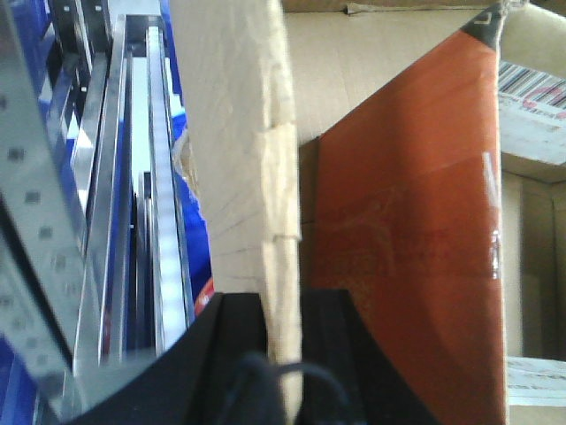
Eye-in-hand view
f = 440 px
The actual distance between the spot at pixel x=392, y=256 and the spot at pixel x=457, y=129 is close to 6.4 cm.
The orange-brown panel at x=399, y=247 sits 18.3 cm from the camera.
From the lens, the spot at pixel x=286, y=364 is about 7.9 cm away.
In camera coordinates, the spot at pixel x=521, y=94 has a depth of 22.5 cm.
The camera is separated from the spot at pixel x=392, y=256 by 18.9 cm.
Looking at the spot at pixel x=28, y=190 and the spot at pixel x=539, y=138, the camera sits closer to the spot at pixel x=539, y=138.
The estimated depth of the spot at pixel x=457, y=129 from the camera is 14.9 cm.
